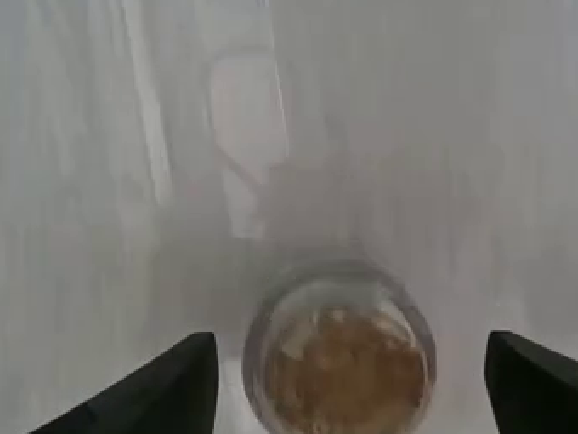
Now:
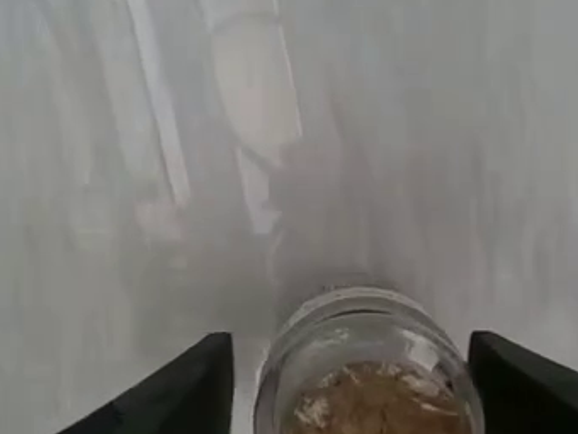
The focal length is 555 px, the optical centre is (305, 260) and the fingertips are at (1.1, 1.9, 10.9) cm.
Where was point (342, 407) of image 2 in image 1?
[319, 341]
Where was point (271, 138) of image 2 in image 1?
[256, 160]
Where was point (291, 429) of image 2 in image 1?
[275, 361]
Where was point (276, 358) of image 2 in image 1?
[263, 308]
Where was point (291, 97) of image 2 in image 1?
[279, 117]
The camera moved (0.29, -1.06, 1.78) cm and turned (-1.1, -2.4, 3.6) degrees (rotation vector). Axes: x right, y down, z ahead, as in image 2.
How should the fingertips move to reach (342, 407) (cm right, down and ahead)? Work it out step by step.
Same point in image 1: (319, 341)
Lens distortion: small
Without the rotation = (319, 341) rotated by (1.1, 2.4, -3.6) degrees = (347, 329)
Disparity in y = 329 - 407 = -78 px
Pixels from centre = 329 - 260 = 69 px
Depth = (focal length * move down - pixels from centre * move ahead) / disparity = (555 * (-1.06) - 69 * 1.78) / (-78) = (-588.3 - 122.82) / (-78) = -711.12 / (-78) = 9.1 cm
Right of the camera = (x - centre x) * depth / focal length = (342 - 305) * 9.1 / 555 = 0.6 cm
Down from the camera = (y - centre y) * depth / focal length = (407 - 260) * 9.1 / 555 = 2.4 cm
Offset = (right, down, depth) - fingertips = (0.6, 2.4, 9.1) - (1.1, 1.9, 10.9) = (-0.5, 0.5, -1.8) cm
Between the fingers? yes
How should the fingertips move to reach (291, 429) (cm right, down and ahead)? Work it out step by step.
Same point in image 1: (275, 361)
Lens distortion: small
Without the rotation = (275, 361) rotated by (1.1, 2.4, -3.6) degrees = (304, 351)
Disparity in y = 351 - 429 = -78 px
Pixels from centre = 351 - 260 = 91 px
Depth = (focal length * move down - pixels from centre * move ahead) / disparity = (555 * (-1.06) - 91 * 1.78) / (-78) = (-588.3 - 161.98) / (-78) = -750.28 / (-78) = 9.6 cm
Right of the camera = (x - centre x) * depth / focal length = (291 - 305) * 9.6 / 555 = -0.2 cm
Down from the camera = (y - centre y) * depth / focal length = (429 - 260) * 9.6 / 555 = 2.9 cm
Offset = (right, down, depth) - fingertips = (-0.2, 2.9, 9.6) - (1.1, 1.9, 10.9) = (-1.3, 1.0, -1.3) cm
Between the fingers? yes
